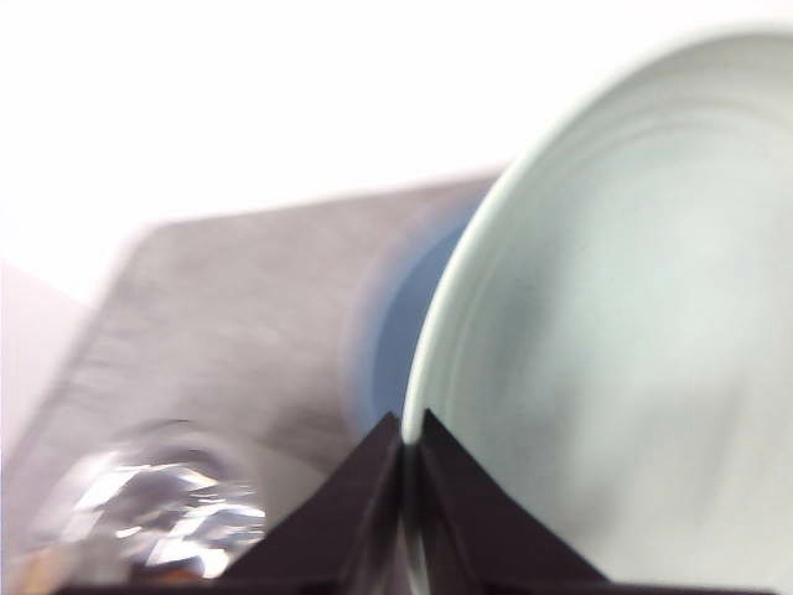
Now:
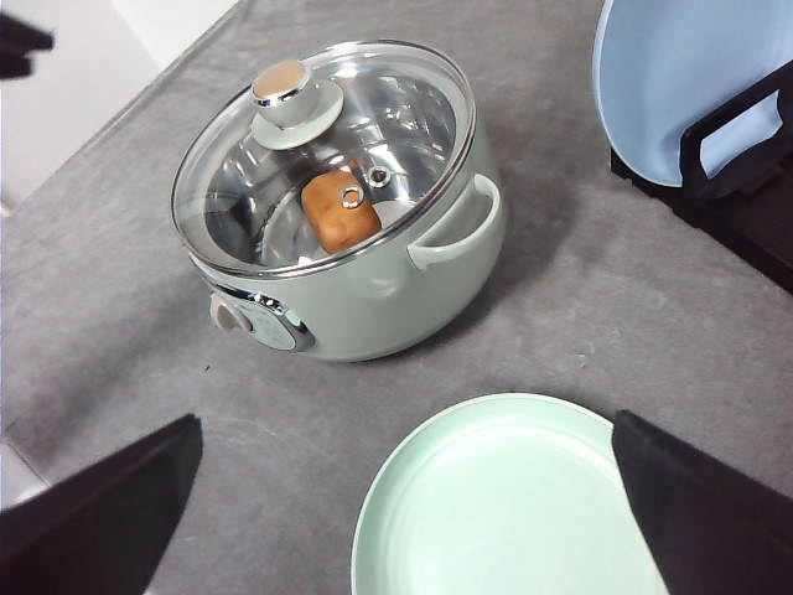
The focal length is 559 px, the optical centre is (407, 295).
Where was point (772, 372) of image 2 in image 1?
out of view
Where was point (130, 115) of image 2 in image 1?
[30, 440]
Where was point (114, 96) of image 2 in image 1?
[56, 354]
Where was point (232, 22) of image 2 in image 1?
[114, 302]
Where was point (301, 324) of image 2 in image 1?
out of view
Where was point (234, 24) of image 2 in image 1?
[117, 303]
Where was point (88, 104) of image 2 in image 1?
[32, 373]
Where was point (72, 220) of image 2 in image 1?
out of view
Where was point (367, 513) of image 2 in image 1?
out of view
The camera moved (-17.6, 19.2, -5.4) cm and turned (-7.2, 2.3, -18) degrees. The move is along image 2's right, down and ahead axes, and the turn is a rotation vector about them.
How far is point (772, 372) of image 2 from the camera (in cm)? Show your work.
Match in image 1: out of view, so can't triangulate
Estimated depth: about 36.5 cm
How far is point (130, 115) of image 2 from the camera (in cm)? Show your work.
Match in image 1: (30, 440)
Lens distortion: small
Without the rotation = (30, 440) rotated by (7.2, -2.3, 18) degrees = (-15, 243)
Parallax in x = -15 - 130 = -145 px
Pixels from centre = -15 - 407 = -422 px
Depth = (focal length * move right - pixels from centre * move ahead) / parallax = (559 * (-17.6) - (-422) * (-5.4)) / (-145) = (-9838.4 - 2278.8) / (-145) = -12117.2 / (-145) = 83.6 cm
